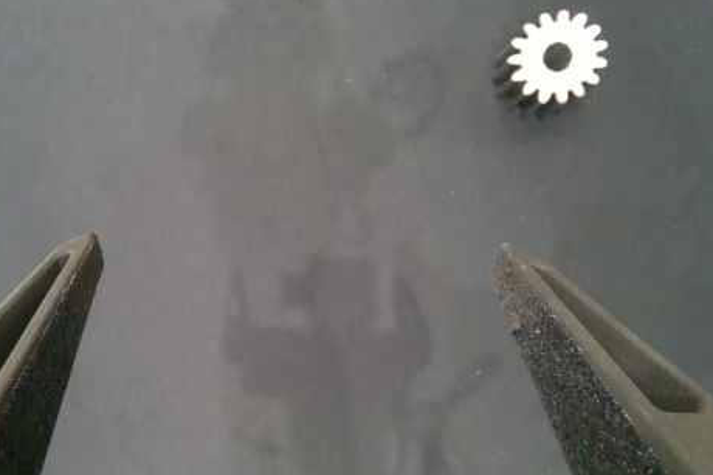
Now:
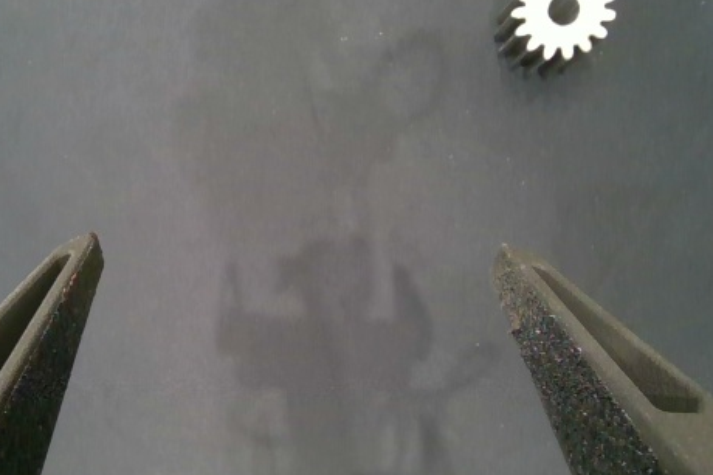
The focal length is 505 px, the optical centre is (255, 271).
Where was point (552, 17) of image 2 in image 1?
[547, 64]
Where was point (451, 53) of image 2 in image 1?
[452, 94]
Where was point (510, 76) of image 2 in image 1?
[508, 116]
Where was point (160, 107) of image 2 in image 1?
[174, 143]
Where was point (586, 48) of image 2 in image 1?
[580, 93]
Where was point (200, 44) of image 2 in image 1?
[213, 83]
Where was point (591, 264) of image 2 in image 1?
[588, 296]
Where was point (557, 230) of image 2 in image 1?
[555, 263]
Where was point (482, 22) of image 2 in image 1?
[481, 64]
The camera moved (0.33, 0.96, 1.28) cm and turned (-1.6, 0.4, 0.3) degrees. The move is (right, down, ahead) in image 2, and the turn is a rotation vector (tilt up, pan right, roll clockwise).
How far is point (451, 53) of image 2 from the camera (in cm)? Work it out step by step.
Match in image 1: (452, 94)
Lens distortion: small
Without the rotation = (452, 94) rotated by (1.6, -0.4, -0.3) degrees = (449, 77)
Disparity in y = 77 − 53 = 24 px
Pixels from centre = 77 − 271 = -194 px
Depth = (focal length × move down − pixels from centre × move ahead) ÷ disparity = (505 × 0.96 − (-194) × 1.28) ÷ 24 = (484.8 − (-248.32)) ÷ 24 = 733.12 ÷ 24 = 30.5 cm
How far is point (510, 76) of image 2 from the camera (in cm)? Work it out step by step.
Match in image 1: (508, 116)
Lens distortion: small
Without the rotation = (508, 116) rotated by (1.6, -0.4, -0.3) degrees = (505, 100)
Disparity in y = 100 − 76 = 24 px
Pixels from centre = 100 − 271 = -171 px
Depth = (focal length × move down − pixels from centre × move ahead) ÷ disparity = (505 × 0.96 − (-171) × 1.28) ÷ 24 = (484.8 − (-218.88)) ÷ 24 = 703.68 ÷ 24 = 29.3 cm
